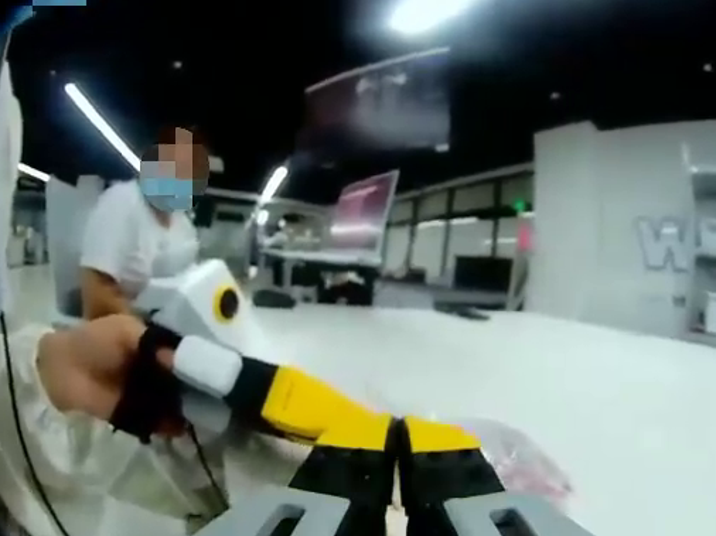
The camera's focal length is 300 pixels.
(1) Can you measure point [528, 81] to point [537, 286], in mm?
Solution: 2016 millimetres.
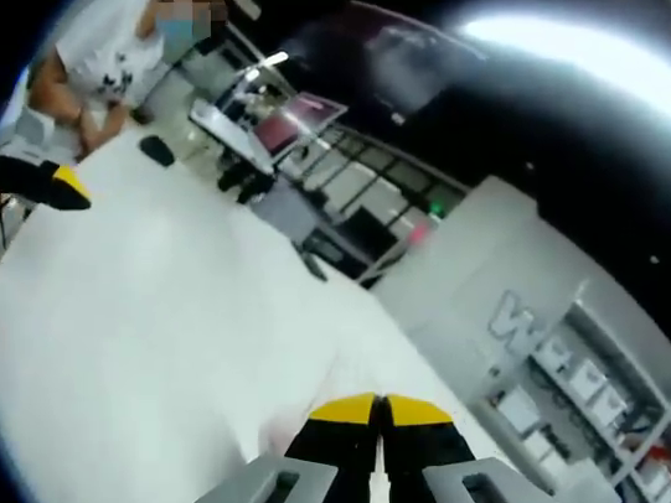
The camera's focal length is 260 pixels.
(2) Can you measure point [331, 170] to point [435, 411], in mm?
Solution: 5172 millimetres.
